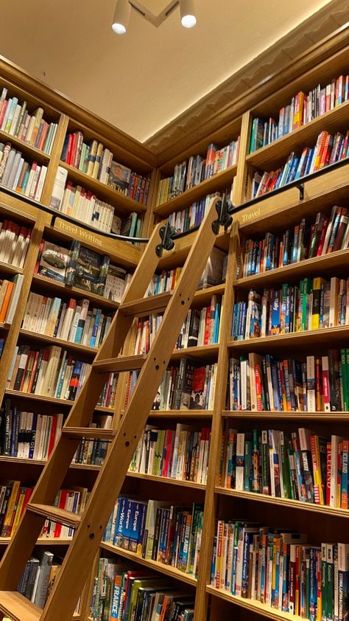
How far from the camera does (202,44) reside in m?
2.78

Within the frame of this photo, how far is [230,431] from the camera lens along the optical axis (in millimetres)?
2080

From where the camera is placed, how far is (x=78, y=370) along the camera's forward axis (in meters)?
2.69

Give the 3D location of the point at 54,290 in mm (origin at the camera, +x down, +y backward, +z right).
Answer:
(-116, -2723, -689)

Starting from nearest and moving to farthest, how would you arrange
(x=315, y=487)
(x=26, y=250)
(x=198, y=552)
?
1. (x=315, y=487)
2. (x=198, y=552)
3. (x=26, y=250)

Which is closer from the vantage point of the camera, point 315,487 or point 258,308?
point 315,487

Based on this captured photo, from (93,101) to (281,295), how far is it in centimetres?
217

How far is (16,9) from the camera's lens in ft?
9.00

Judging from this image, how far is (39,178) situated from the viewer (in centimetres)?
265

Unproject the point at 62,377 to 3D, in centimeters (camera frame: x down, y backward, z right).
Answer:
(37, -262, -62)

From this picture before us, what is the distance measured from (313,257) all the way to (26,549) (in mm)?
1549

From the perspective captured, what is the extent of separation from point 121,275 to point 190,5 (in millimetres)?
1534

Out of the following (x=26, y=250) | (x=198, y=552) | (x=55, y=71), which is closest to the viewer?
(x=198, y=552)

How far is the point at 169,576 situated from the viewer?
2.26 m

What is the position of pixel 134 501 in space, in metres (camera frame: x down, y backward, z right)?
(0.96, -2.41, -0.20)

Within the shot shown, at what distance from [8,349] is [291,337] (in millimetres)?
1368

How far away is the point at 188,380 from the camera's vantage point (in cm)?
239

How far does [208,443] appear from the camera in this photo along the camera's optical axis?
2.14 m

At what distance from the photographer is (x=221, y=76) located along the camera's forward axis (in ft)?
9.72

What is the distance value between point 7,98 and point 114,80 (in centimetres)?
80

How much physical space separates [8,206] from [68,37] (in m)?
1.22

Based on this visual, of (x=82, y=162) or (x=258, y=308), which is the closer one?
(x=258, y=308)
